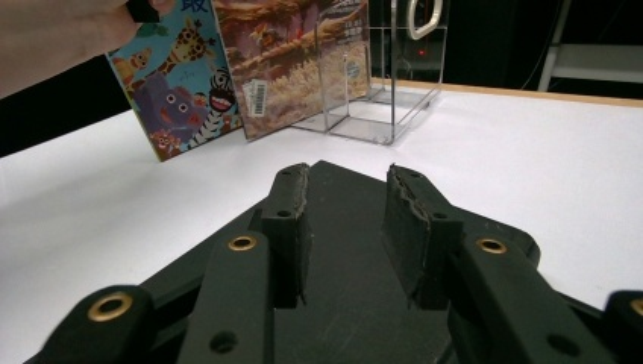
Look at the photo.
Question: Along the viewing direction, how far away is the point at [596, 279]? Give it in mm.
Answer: 181 millimetres

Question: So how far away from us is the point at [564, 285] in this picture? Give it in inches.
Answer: 7.1 inches

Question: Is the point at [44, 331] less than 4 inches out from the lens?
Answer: No

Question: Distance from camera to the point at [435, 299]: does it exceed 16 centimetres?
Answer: No

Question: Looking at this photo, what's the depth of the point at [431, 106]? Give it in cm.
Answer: 40.1 centimetres

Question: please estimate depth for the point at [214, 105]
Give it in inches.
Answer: 15.2 inches

